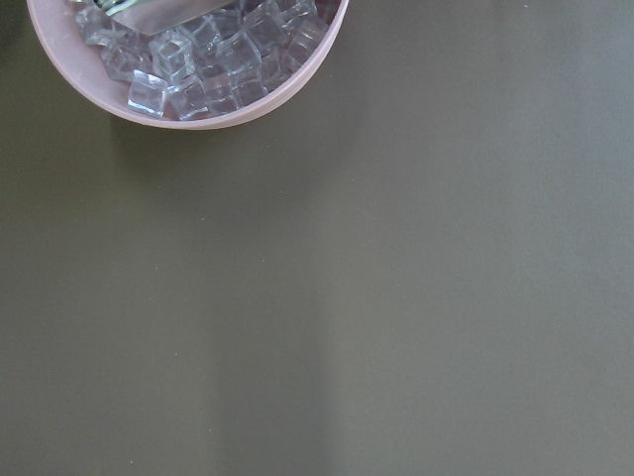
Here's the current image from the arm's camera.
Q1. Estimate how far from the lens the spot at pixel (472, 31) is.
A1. about 0.285 meters

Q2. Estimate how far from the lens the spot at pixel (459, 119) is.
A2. about 0.285 meters

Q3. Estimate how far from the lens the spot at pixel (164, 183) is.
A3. about 0.308 meters

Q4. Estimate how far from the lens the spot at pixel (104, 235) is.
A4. about 0.314 meters

